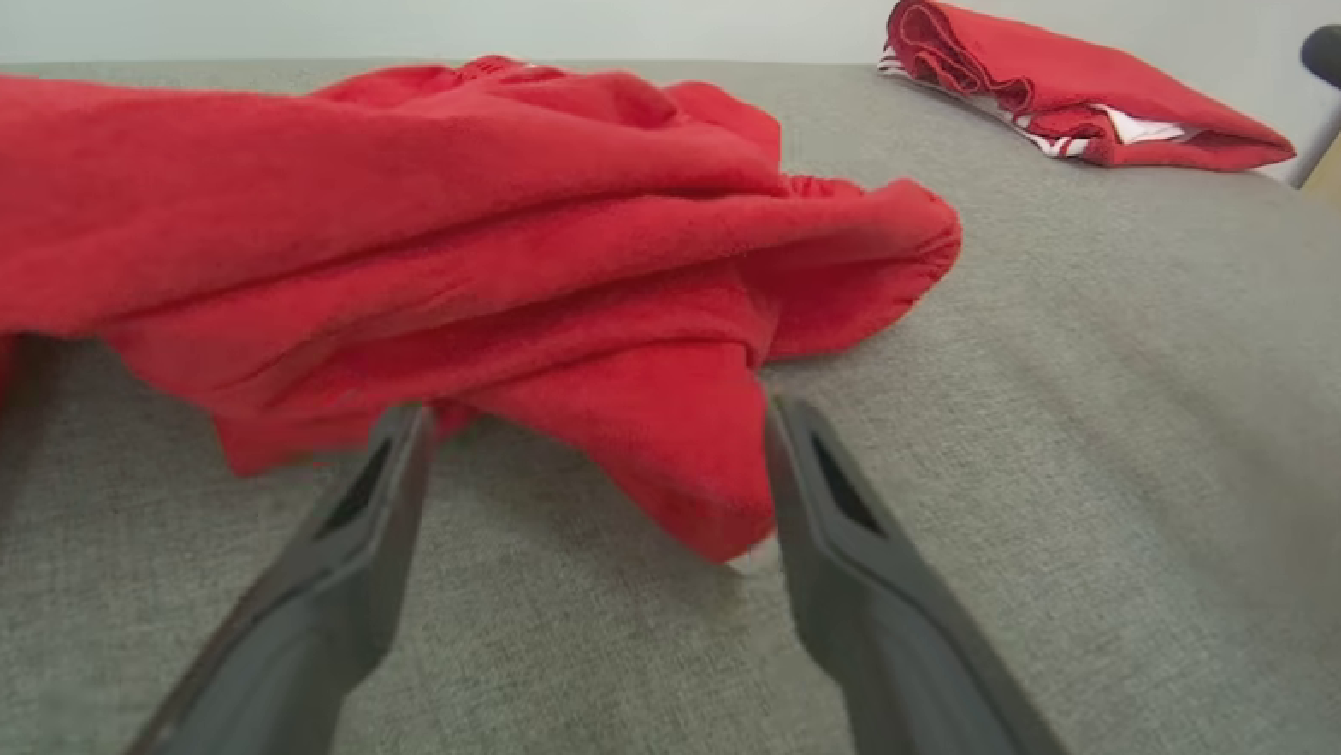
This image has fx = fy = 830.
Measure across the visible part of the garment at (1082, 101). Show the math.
Physical size ≈ 24.0 cm
Edges: (885, 45), (1285, 159)
Apparent size = sqrt((1285 - 885)^2 + (159 - 45)^2) = 416 px
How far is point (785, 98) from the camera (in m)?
0.395
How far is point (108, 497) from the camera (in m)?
0.154
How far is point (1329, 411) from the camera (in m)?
0.265
